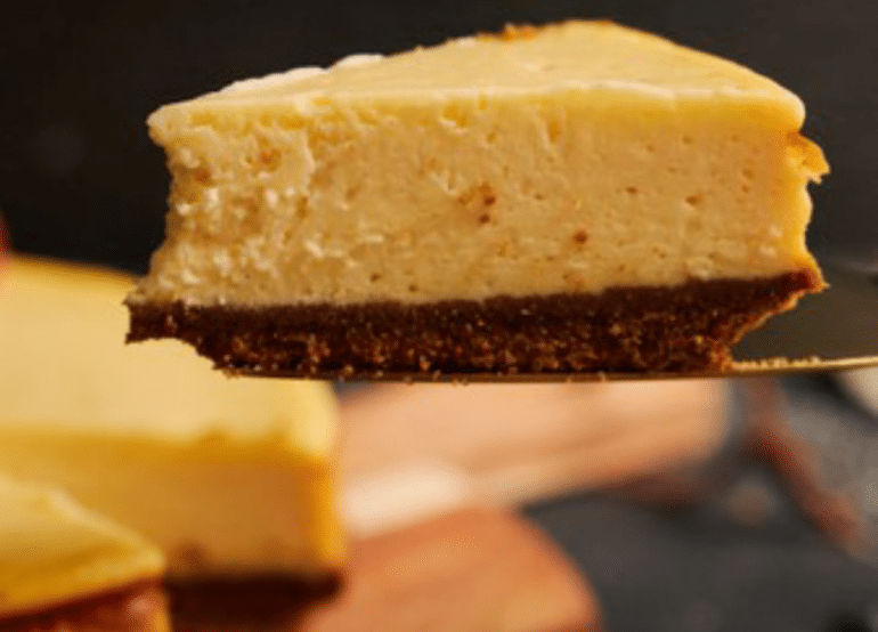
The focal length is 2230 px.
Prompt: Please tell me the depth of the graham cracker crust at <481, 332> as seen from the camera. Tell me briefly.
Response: I'd estimate 35.1 cm.

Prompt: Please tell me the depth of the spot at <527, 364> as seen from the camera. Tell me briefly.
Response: I'd estimate 35.2 cm.

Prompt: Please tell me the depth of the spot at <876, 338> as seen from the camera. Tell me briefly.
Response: I'd estimate 34.9 cm.

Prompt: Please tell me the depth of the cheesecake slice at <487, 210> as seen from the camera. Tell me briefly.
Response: I'd estimate 35.0 cm.

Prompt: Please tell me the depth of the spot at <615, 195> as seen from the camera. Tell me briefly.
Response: I'd estimate 34.8 cm.

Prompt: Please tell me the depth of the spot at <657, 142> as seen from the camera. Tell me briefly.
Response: I'd estimate 34.5 cm.

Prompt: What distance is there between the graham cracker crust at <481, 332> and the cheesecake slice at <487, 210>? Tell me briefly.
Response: About 1.9 cm.

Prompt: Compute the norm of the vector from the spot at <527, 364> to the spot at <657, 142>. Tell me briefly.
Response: About 4.1 cm.

